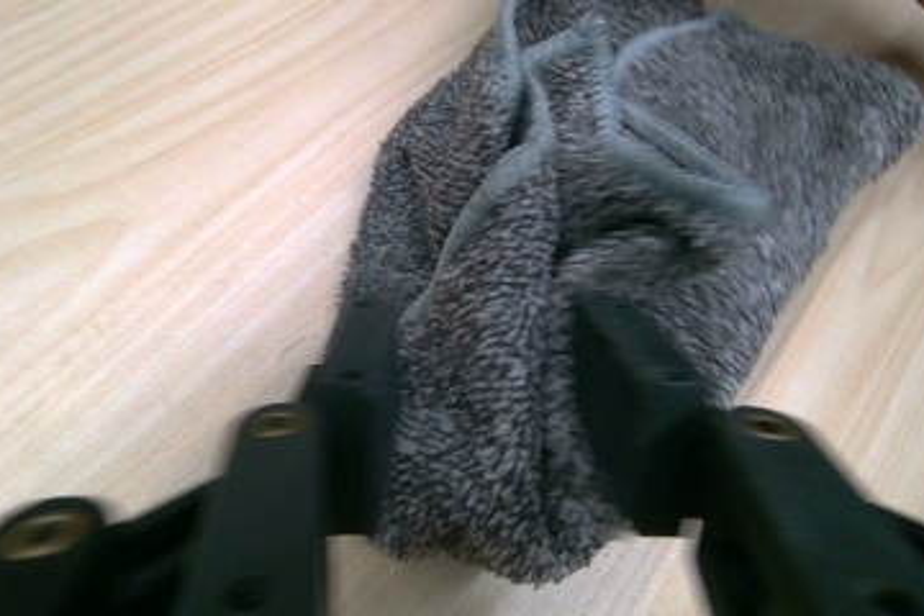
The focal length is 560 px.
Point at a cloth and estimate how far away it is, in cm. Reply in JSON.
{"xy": [640, 150], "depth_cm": 12.2}
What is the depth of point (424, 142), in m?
0.16
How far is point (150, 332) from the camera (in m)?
0.14
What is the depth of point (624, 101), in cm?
14.5
